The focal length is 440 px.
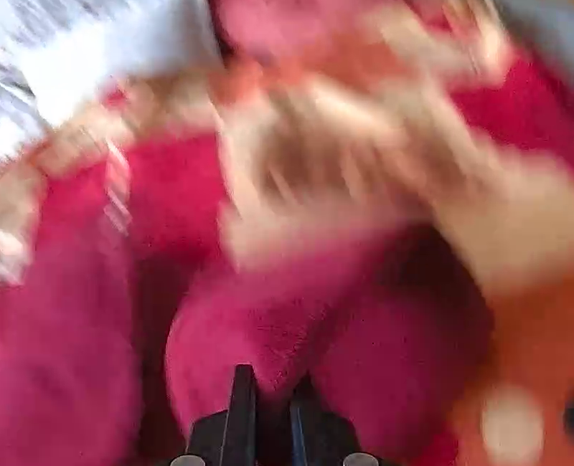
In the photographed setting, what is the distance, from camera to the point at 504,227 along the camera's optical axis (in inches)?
11.08

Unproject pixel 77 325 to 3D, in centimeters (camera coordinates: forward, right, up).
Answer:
(27.1, -14.1, -6.1)

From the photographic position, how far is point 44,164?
53.8 cm

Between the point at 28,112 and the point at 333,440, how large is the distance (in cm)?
101.7

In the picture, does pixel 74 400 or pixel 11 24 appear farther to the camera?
pixel 11 24

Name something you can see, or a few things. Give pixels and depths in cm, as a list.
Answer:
- sweater (7,368): 27.3 cm

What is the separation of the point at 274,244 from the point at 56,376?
172 mm

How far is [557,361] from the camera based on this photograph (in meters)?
0.207

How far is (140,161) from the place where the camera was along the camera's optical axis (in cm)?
47.8

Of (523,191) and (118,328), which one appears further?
(523,191)

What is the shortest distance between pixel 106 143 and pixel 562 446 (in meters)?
0.558

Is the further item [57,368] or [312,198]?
[312,198]

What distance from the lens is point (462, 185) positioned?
359 mm

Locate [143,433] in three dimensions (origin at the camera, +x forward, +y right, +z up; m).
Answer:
(0.221, -0.079, -0.111)

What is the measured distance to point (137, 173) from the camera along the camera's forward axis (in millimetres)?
470

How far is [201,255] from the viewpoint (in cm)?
31.0

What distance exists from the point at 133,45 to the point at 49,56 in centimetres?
21.9

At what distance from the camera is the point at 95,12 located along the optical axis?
2.651 ft
